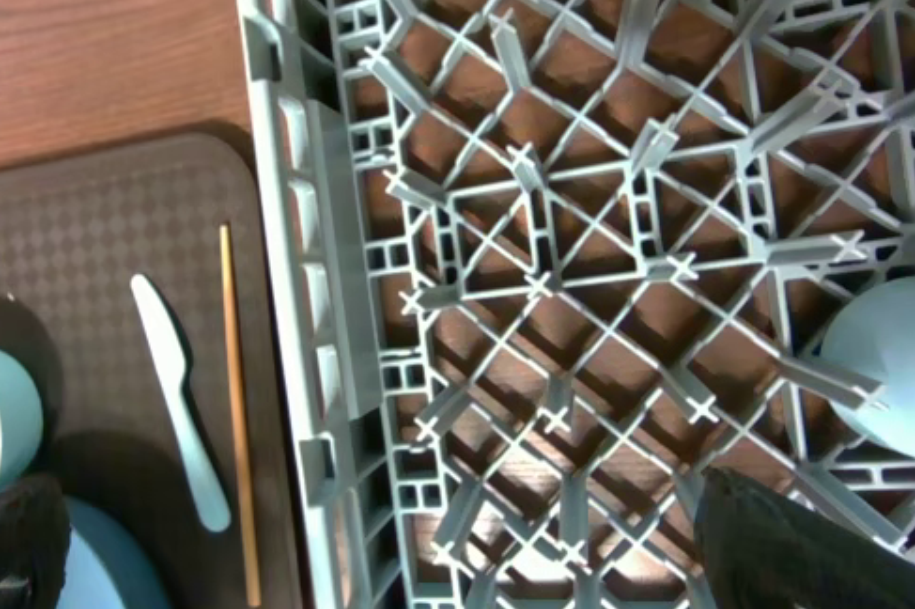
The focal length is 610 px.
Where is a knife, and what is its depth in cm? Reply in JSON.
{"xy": [170, 358], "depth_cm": 39.1}
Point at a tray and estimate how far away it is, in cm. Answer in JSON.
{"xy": [36, 237], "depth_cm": 42.7}
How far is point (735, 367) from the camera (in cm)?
29.6
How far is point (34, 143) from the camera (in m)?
0.429
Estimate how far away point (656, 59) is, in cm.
30.1
